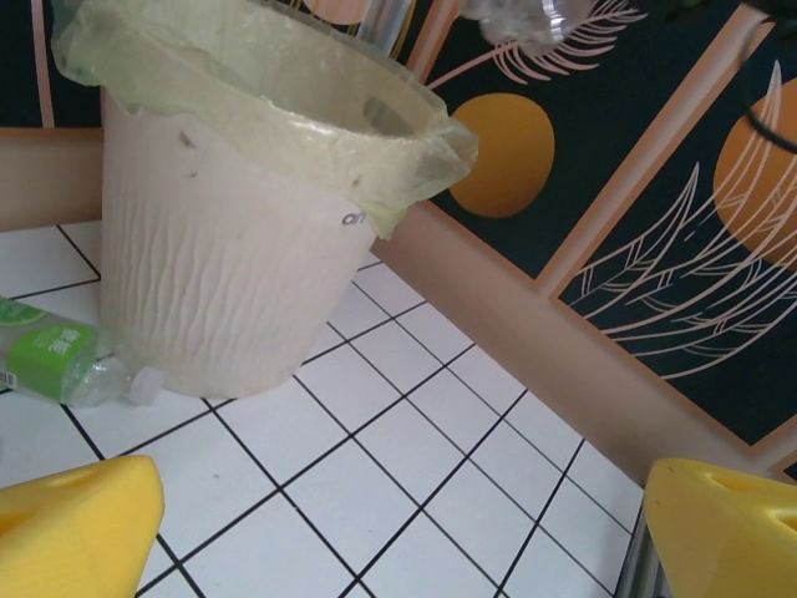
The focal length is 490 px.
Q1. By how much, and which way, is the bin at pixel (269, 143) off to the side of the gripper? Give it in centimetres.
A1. left by 8.0

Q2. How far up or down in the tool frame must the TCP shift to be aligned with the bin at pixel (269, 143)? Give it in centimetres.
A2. up by 2.5

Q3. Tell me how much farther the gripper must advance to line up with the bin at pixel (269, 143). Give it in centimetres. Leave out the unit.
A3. 24.1

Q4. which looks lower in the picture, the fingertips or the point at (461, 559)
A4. the point at (461, 559)

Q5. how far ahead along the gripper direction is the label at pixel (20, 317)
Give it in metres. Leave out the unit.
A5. 0.272

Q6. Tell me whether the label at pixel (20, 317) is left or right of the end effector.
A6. left

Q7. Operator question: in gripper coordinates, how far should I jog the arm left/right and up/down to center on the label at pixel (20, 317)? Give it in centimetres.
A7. left by 30.2, then down by 11.1

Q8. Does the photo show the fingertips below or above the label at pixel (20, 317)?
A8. below

